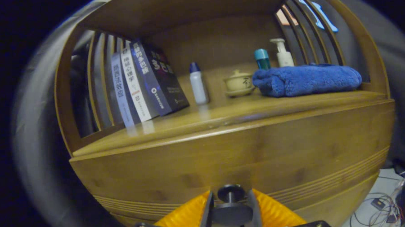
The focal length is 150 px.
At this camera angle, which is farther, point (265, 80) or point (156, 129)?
point (265, 80)

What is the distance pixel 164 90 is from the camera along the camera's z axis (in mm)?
358

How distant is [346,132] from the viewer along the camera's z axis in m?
0.096

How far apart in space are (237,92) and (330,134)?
276mm

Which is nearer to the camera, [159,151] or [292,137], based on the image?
[292,137]

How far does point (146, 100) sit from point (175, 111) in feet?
0.275

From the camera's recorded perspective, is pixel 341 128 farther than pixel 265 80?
No

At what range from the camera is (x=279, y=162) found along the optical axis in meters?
0.113

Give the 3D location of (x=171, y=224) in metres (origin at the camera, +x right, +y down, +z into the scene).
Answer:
(-0.026, 0.081, 0.069)

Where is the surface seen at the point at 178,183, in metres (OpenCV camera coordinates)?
(-0.028, 0.081, 0.133)

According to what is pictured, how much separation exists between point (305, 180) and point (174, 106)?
33.3 cm

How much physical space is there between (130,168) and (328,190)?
240mm

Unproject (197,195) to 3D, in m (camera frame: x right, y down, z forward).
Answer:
(-0.009, 0.096, 0.131)

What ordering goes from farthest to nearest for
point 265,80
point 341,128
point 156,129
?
point 265,80, point 156,129, point 341,128

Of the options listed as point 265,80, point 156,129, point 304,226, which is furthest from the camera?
point 265,80

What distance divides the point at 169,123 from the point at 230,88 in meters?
0.240

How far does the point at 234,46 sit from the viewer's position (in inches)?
17.75

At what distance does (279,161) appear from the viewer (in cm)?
11.3

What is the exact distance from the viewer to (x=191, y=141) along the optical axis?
124 mm

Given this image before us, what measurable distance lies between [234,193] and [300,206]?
9.6cm

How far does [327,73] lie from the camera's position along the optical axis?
15.0 centimetres

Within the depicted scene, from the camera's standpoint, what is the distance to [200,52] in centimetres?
47.2

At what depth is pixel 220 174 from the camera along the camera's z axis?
124 mm
